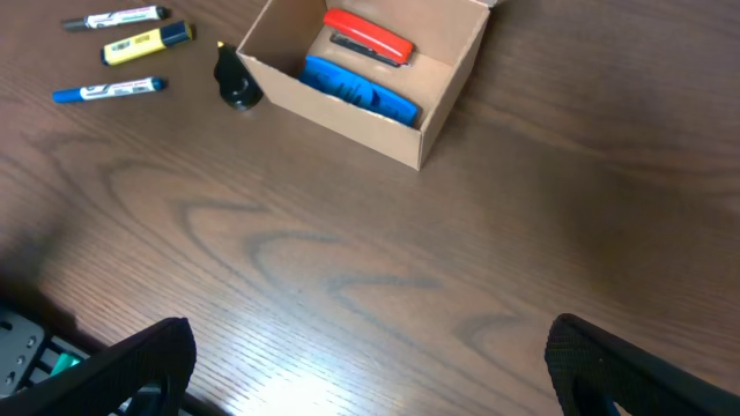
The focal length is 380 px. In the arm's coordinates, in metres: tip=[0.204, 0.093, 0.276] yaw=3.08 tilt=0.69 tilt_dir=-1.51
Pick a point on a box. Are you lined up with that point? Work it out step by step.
Box: at (441, 23)
Going straight down, the gripper lands at: (396, 314)
Offset right in the image ≈ 0.050 m
Offset up in the image ≈ 0.283 m
Image right, in the arm's axes = (cos(yaw), sin(yaw)) = (cos(3.08), sin(3.08)) = (-0.998, 0.062)
Image up, in the arm's axes = (-sin(yaw), cos(yaw)) = (-0.062, -0.998)
Move = offset right × image right + offset up × image up = 0.050 × (-0.998, 0.062) + 0.283 × (-0.062, -0.998) = (-0.067, -0.279) m
Target = tip + move = (0.204, 0.093) + (-0.067, -0.279) = (0.137, -0.186) m
Length of the move = √((-0.067)² + (-0.279)²) = 0.287 m
Lined up (within 0.02 m)? 0.287 ≥ 0.02, so no
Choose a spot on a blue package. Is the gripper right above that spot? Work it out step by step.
Blue package: at (325, 75)
Going straight down, the gripper lands at: (396, 314)
Offset right in the image ≈ -0.075 m
Offset up in the image ≈ 0.254 m
Image right, in the arm's axes = (cos(yaw), sin(yaw)) = (cos(3.08), sin(3.08)) = (-0.998, 0.062)
Image up, in the arm's axes = (-sin(yaw), cos(yaw)) = (-0.062, -0.998)
Move = offset right × image right + offset up × image up = -0.075 × (-0.998, 0.062) + 0.254 × (-0.062, -0.998) = (0.059, -0.258) m
Target = tip + move = (0.204, 0.093) + (0.059, -0.258) = (0.263, -0.165) m
Length of the move = √(0.059² + (-0.258)²) = 0.265 m
Lined up (within 0.02 m)? 0.265 ≥ 0.02, so no
